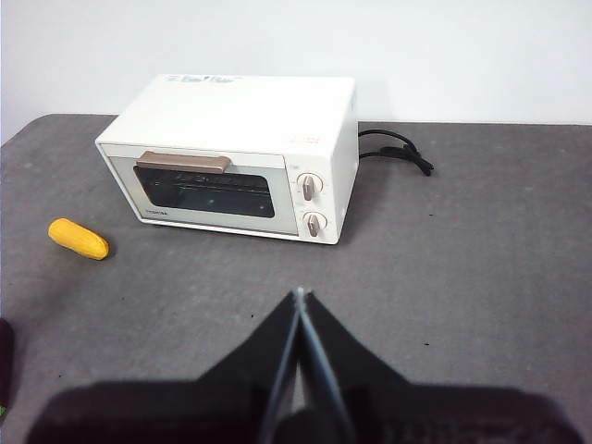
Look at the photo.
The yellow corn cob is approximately 42 millimeters in width.
